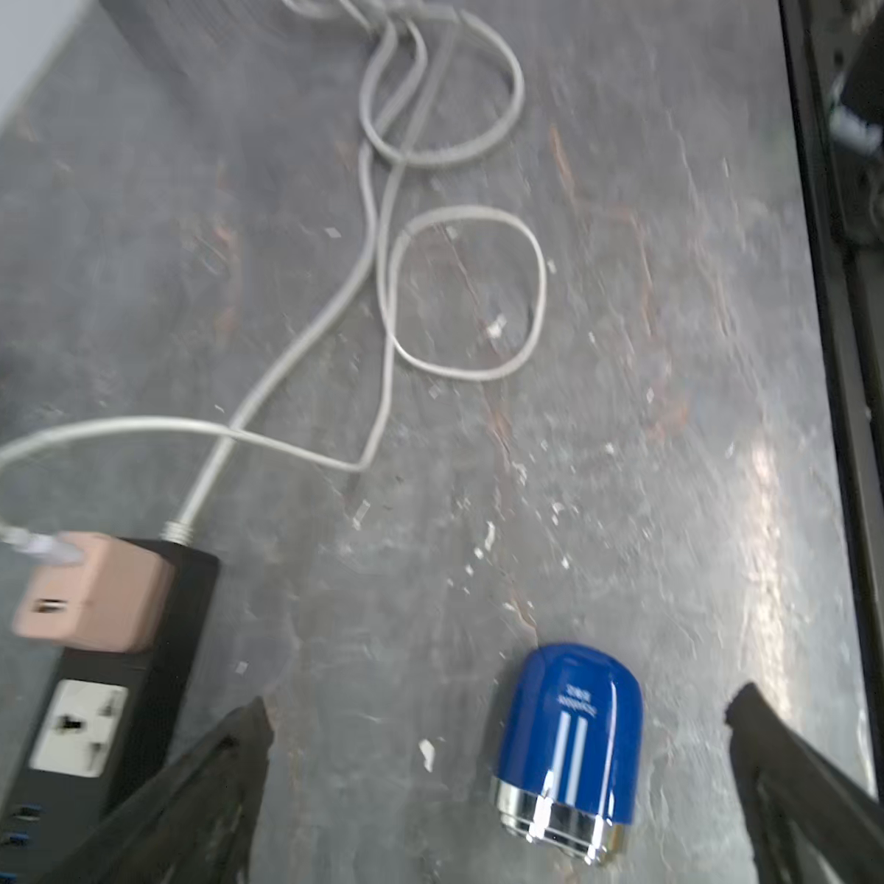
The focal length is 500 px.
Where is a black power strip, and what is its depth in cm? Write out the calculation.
Pixel: (54, 805)
Opposite edges: (44, 700), (167, 749)
Span in pixels = sqrt((167 - 44)^2 + (749 - 700)^2) = 132 px
Physical span ≈ 5.8 cm
Distance from the camera = focal length * physical span / span in pixels = 500 * 5.8 / 132 = 22.0 cm
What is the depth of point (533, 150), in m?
0.368
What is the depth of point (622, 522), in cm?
25.6
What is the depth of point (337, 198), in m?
0.376
